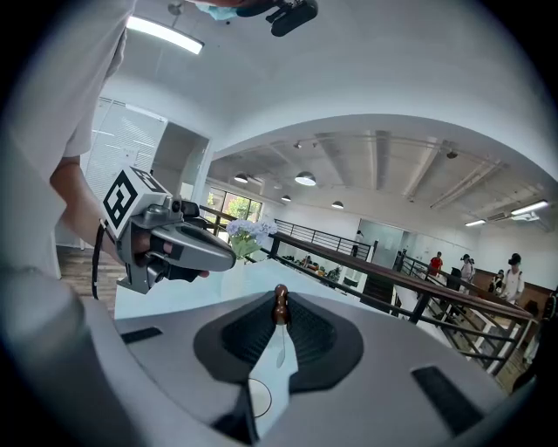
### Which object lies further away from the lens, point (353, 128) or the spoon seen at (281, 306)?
point (353, 128)

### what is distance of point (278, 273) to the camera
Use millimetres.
~870 millimetres

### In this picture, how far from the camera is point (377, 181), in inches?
~155.6 inches

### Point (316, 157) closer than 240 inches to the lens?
yes

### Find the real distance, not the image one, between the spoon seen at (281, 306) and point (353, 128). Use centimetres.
~152.3 centimetres

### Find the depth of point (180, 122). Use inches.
~63.2 inches

